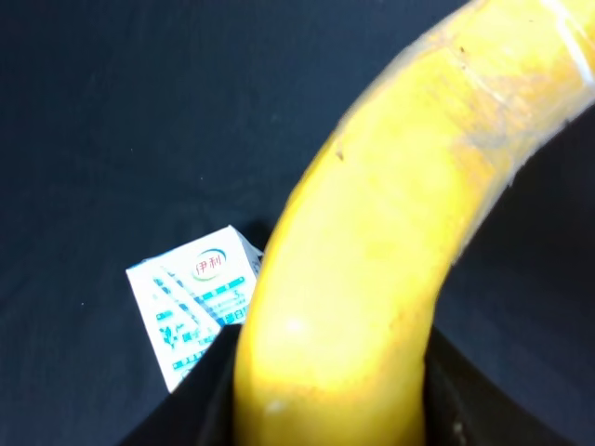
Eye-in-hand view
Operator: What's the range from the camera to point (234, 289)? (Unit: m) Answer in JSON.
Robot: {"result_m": 0.289}
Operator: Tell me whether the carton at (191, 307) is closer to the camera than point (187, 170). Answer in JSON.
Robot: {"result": true}
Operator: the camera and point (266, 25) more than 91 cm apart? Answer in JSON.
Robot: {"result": false}
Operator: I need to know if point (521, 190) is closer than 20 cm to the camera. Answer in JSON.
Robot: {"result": false}
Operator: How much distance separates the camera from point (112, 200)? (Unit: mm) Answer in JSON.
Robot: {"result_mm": 351}
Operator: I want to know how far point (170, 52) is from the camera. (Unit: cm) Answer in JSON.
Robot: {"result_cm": 37.2}
